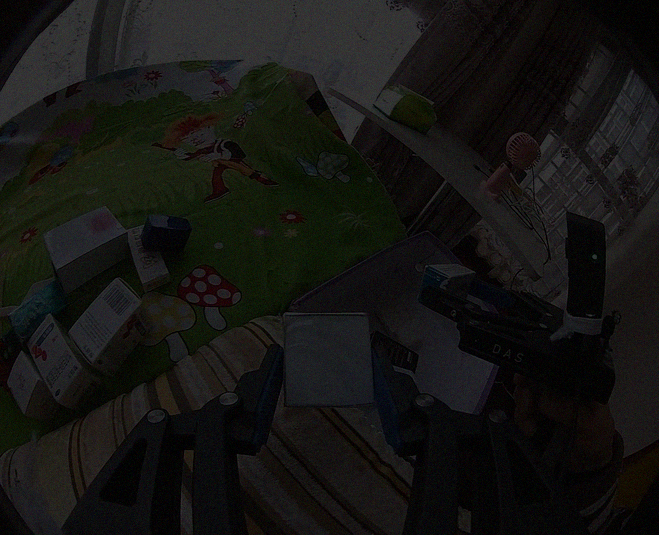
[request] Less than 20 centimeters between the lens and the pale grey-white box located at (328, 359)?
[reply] Yes.
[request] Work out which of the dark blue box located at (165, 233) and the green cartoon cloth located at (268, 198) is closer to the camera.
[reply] The dark blue box.
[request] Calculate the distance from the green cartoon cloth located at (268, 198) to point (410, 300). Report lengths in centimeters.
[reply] 31.6 centimeters.
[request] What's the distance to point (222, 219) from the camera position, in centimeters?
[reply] 28.2 centimeters.
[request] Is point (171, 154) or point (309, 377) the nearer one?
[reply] Point (309, 377).
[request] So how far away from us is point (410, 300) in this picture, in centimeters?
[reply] 46.7 centimeters.
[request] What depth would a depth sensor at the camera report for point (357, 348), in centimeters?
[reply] 11.0 centimeters.
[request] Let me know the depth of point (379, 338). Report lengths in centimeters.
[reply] 35.0 centimeters.
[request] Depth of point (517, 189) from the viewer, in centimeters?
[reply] 65.7 centimeters.
